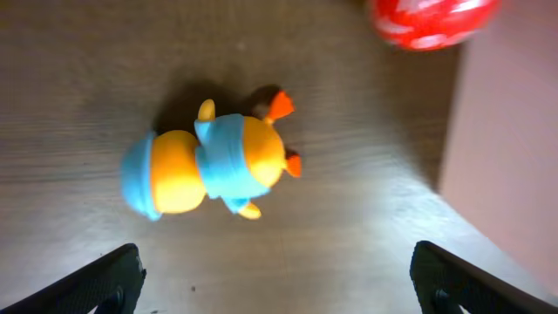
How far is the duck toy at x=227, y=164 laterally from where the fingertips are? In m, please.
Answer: left: 0.030
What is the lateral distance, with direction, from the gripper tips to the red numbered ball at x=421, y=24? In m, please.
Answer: right: 0.071
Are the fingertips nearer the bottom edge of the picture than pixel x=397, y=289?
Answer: no
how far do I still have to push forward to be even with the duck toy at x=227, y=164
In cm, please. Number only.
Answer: 7.6
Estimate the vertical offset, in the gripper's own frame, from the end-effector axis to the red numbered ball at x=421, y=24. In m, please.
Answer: up: 0.070
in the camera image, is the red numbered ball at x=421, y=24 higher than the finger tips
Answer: yes
